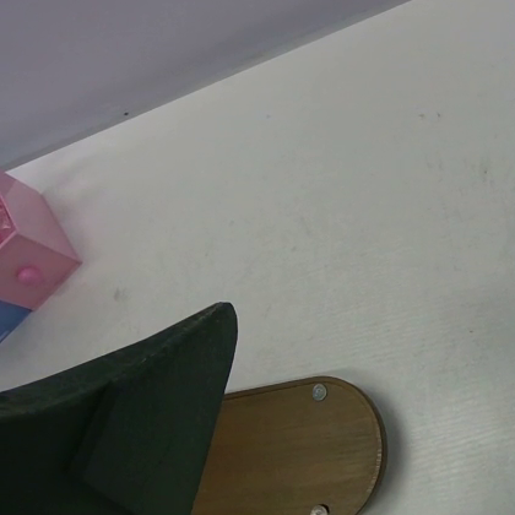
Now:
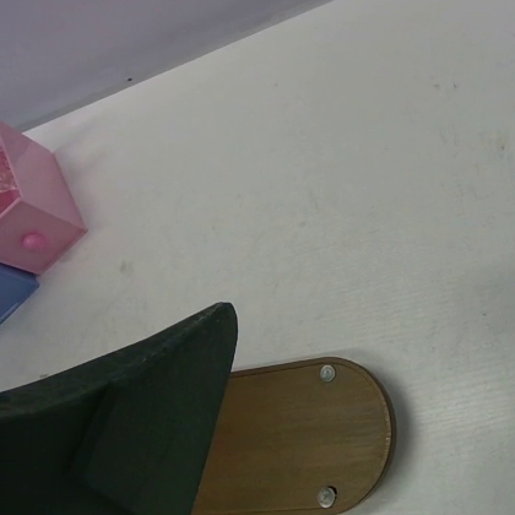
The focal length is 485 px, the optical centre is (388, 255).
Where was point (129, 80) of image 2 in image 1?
[125, 115]
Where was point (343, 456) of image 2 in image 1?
[336, 474]
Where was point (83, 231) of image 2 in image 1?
[78, 263]
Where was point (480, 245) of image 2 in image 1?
[465, 265]
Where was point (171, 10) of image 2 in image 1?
[167, 48]
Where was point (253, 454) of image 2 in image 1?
[246, 475]
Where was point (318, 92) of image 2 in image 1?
[308, 123]
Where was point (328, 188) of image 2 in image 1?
[318, 214]
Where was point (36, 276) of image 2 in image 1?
[31, 311]
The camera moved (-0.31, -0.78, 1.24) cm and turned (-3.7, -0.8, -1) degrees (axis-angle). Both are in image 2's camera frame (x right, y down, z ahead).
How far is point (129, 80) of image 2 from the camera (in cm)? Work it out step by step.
Match in image 1: (125, 115)
Lens distortion: small
With the camera's turn undone = (125, 115) rotated by (3.7, 0.8, 1) degrees = (131, 77)
Disparity in y = 77 - 80 = -3 px, too small to triangulate
Estimated depth ~ 63.7 cm
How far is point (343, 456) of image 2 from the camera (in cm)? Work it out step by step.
Match in image 1: (336, 474)
Lens distortion: small
With the camera's turn undone = (336, 474) rotated by (3.7, 0.8, 1) degrees = (341, 436)
Disparity in y = 436 - 456 = -20 px
Pixels from centre = 436 - 255 = 181 px
Depth = (focal length * move down - pixels from centre * move ahead) / disparity = (485 * (-0.78) - 181 * 1.24) / (-20) = (-378.3 - 224.44) / (-20) = -602.74 / (-20) = 30.1 cm
